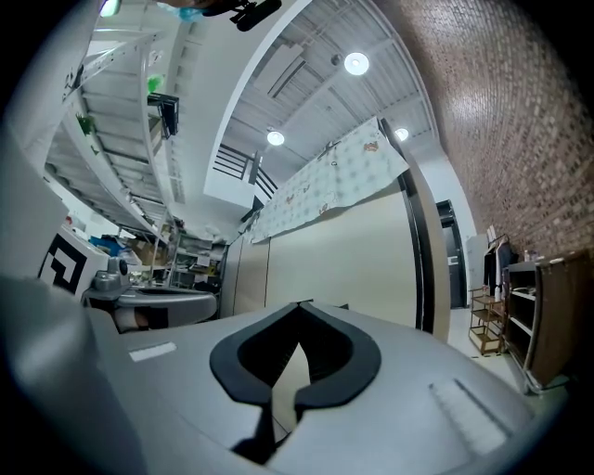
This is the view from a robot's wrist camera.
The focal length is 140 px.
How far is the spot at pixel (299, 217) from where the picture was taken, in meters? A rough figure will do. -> 0.76 m
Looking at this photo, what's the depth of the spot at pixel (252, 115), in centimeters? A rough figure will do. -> 371 cm
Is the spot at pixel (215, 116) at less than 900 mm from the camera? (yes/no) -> No
